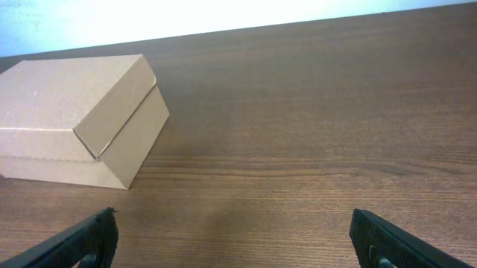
Measured from the camera, the lid is 24.6 cm away.
From the lens, the box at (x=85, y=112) is about 22.2 cm away.
Lining my fingers up with the box takes a sideways move of 14.1 cm left.
The lateral offset of the lid from the gripper fingertips is 17.0 cm left.
